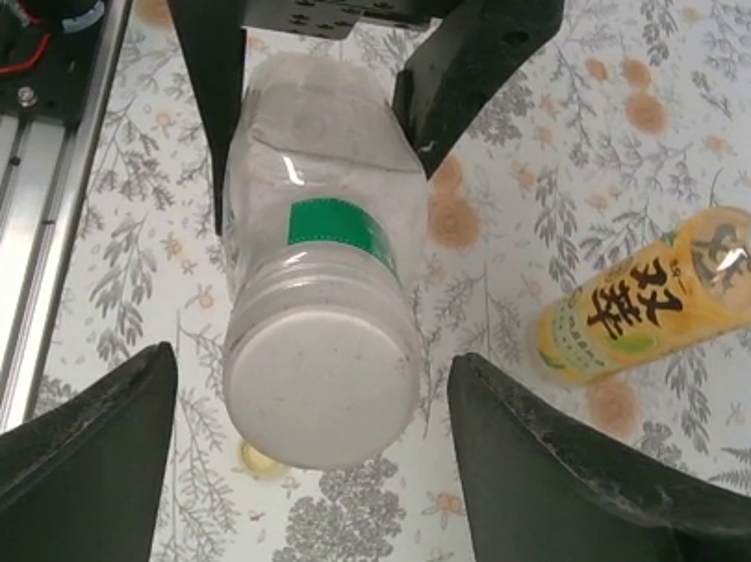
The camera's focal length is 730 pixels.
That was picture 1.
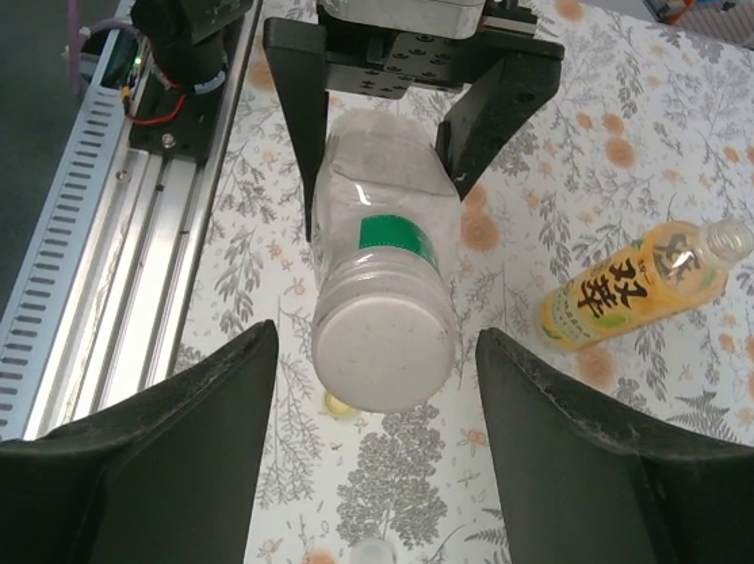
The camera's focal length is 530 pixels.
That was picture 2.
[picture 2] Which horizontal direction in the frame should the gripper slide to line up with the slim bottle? Right.
